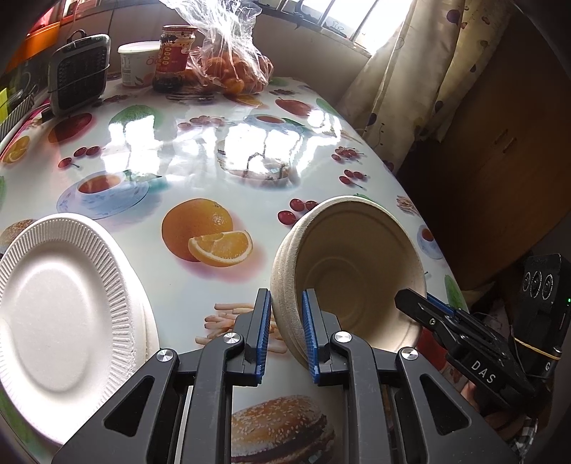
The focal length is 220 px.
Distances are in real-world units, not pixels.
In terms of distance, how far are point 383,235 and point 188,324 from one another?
0.548 ft

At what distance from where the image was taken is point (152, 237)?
0.529 ft

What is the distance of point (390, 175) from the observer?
37.9 centimetres

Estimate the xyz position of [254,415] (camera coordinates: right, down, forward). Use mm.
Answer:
(-21, 124, 117)

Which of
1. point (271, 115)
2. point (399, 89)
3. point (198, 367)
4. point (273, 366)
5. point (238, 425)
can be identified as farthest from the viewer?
point (399, 89)

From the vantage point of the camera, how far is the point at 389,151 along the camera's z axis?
1.809ft

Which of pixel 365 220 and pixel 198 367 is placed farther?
pixel 365 220

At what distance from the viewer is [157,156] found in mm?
208

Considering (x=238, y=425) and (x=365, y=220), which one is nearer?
(x=238, y=425)

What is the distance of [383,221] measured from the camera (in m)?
0.164

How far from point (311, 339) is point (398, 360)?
0.035 meters

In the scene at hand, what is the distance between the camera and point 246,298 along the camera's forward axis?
0.166 meters

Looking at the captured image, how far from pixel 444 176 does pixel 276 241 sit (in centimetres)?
95.7

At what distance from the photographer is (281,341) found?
157 mm

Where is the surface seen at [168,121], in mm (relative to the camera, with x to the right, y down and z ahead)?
(-164, -167, 248)

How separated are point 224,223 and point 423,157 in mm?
1028

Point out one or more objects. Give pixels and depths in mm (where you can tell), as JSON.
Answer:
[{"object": "bench", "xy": [200, 168], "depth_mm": 221}, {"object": "jar", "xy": [175, 57]}]

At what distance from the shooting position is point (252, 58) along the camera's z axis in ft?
1.096
